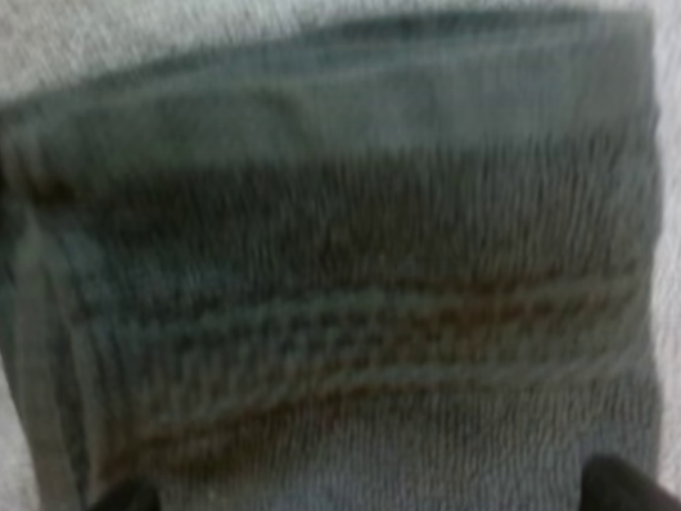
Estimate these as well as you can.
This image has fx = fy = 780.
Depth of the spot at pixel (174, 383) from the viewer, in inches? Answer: 5.2 inches
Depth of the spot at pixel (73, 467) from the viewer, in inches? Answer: 5.3 inches
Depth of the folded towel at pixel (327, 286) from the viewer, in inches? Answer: 5.1 inches
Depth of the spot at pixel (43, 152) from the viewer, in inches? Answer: 4.9 inches
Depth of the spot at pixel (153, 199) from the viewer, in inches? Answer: 5.0 inches
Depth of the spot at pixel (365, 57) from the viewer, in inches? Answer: 6.9 inches
